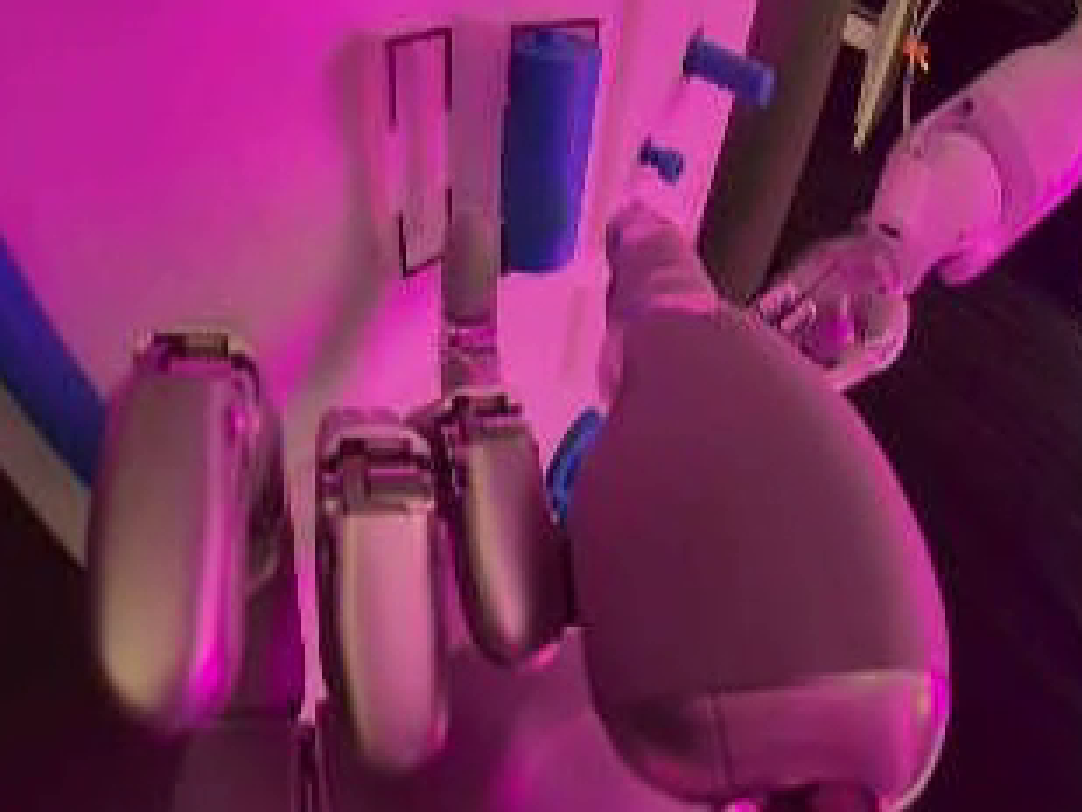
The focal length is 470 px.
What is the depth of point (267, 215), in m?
0.103
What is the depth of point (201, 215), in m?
0.089
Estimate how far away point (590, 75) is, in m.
0.124
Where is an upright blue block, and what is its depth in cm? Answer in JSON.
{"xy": [551, 141], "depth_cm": 13.0}
